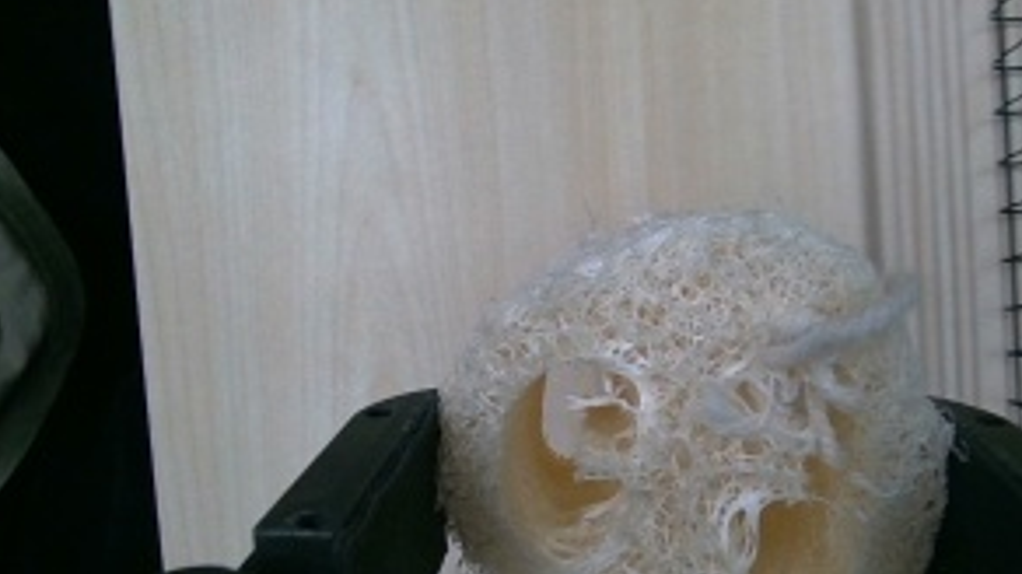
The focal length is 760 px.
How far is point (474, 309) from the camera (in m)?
0.214
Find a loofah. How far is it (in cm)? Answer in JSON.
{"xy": [698, 435], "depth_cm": 7.5}
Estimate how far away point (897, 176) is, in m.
0.210
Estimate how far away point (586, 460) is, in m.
0.079
